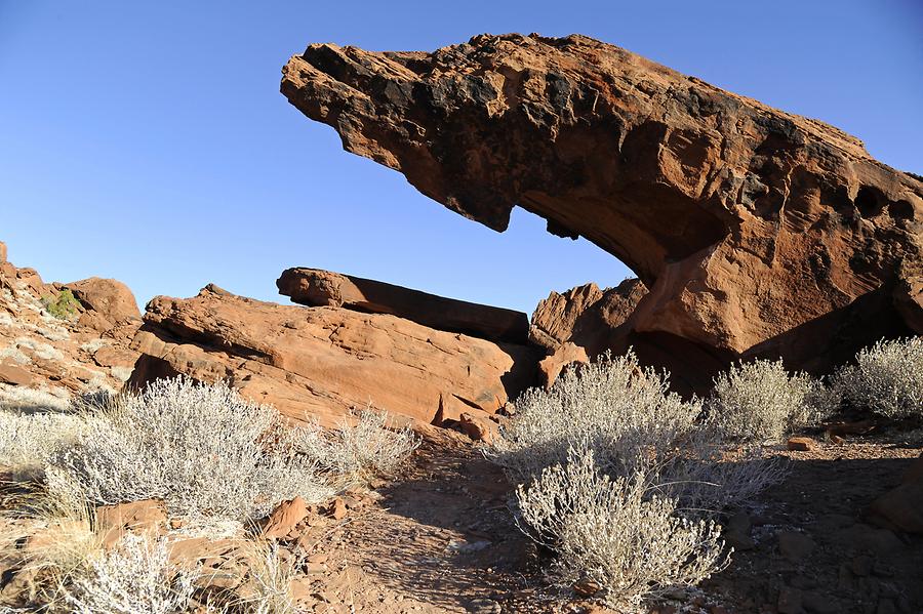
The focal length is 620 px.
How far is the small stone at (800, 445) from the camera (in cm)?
625.0
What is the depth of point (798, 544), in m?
3.852
